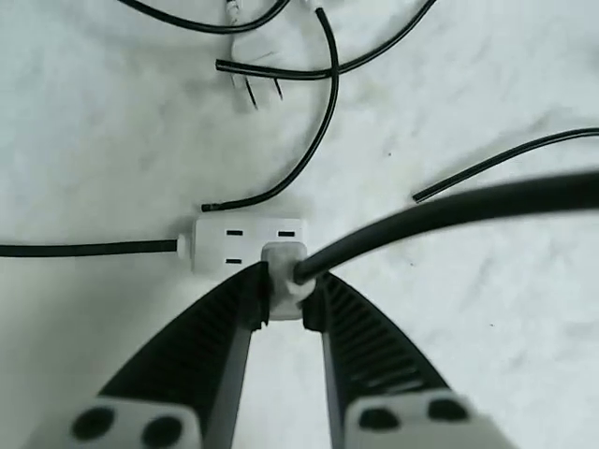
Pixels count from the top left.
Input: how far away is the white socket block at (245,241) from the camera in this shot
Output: 180 mm
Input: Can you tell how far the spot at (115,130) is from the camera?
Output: 199 mm
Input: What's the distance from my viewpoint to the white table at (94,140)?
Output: 198 mm
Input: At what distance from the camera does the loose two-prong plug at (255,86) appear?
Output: 203 mm
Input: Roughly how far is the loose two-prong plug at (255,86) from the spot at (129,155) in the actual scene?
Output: 67 mm
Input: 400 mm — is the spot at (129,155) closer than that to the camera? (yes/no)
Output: yes
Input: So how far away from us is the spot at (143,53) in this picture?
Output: 202 mm
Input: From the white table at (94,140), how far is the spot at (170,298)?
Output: 81 mm
